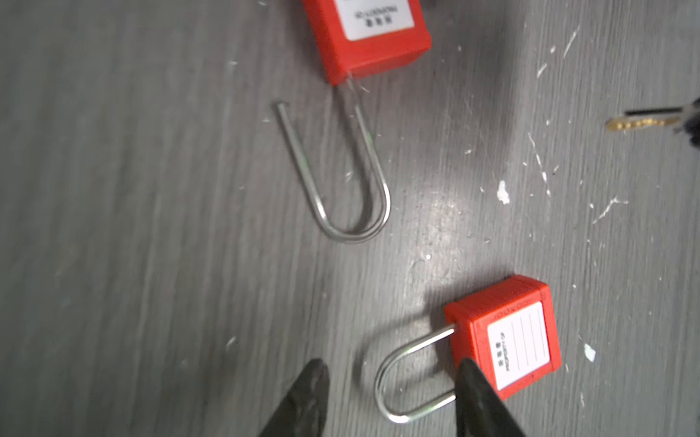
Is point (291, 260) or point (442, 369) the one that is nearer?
point (291, 260)

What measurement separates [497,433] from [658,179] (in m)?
0.212

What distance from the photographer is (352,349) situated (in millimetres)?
138

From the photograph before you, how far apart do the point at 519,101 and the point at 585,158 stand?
0.179ft

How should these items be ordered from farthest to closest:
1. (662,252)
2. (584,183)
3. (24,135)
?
(662,252) > (584,183) > (24,135)

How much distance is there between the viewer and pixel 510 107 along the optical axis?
150 millimetres

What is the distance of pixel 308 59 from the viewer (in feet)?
0.411

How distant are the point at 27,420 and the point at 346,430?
0.334ft

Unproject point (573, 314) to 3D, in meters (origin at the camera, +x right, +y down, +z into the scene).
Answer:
(0.125, 0.050, 0.169)

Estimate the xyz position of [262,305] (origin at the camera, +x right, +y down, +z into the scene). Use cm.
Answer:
(-3.2, 3.0, 12.9)

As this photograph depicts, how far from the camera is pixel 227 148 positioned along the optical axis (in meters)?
0.122

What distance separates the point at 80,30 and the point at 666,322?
0.326m

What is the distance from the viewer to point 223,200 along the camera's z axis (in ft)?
0.402

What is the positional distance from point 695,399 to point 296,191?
30.0cm

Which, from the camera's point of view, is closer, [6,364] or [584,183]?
[6,364]

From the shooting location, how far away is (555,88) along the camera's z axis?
0.156 metres

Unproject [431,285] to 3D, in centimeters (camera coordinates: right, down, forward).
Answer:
(3.8, 2.8, 14.6)

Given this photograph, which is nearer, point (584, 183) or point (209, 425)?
point (209, 425)

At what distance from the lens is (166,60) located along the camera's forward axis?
0.115m

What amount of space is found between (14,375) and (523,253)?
7.70 inches

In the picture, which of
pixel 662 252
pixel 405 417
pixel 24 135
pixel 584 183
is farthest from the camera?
pixel 662 252

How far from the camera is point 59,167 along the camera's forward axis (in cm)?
11.1

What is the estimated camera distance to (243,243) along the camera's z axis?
125 mm
